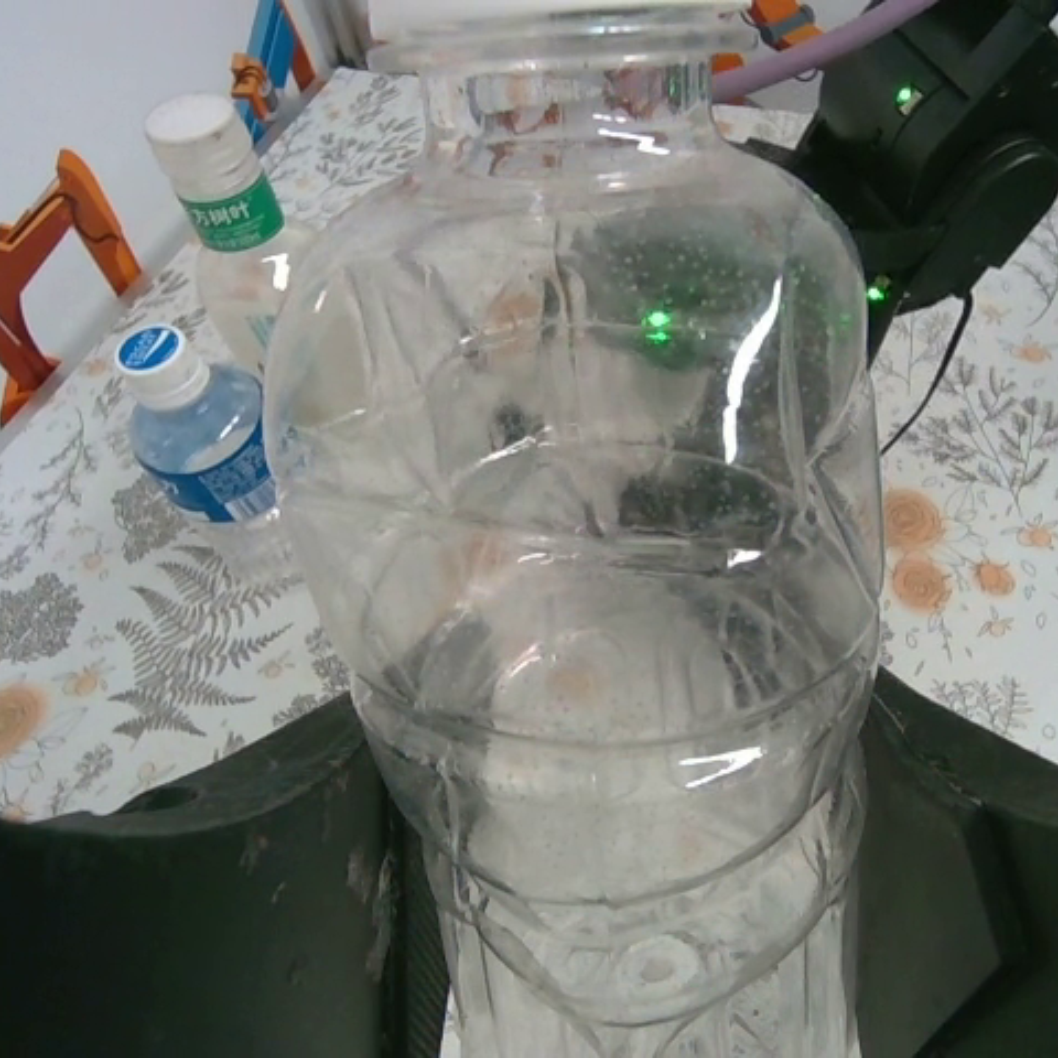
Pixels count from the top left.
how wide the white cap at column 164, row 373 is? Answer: 3.1 cm.
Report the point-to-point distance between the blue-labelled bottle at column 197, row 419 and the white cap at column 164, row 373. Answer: 2.6 cm.
